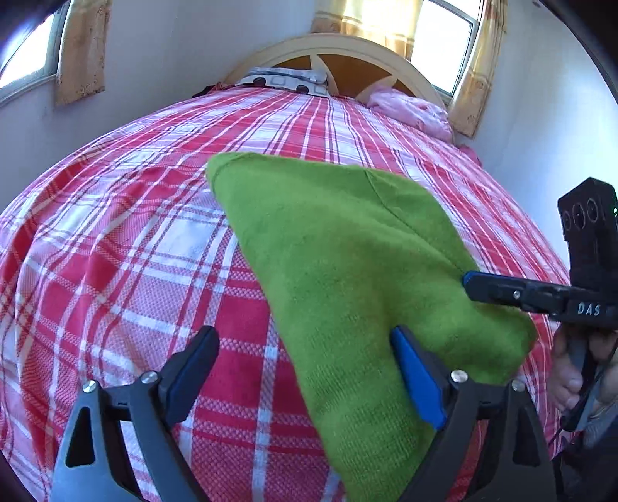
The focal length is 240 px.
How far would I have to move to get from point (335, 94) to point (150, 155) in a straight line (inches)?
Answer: Straight line: 65.0 in.
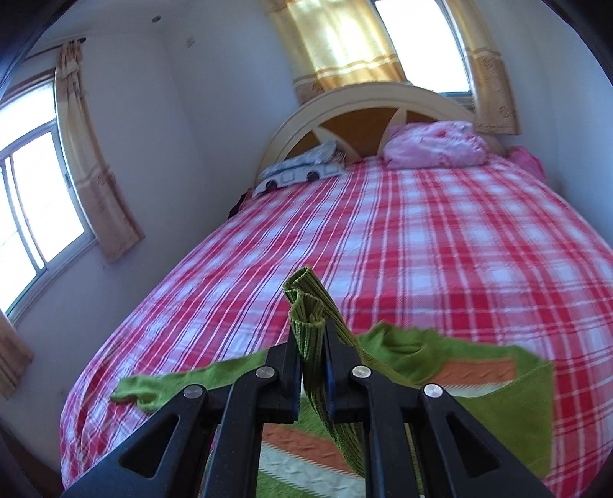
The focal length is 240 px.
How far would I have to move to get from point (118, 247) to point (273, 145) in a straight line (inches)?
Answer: Straight line: 51.8 in.
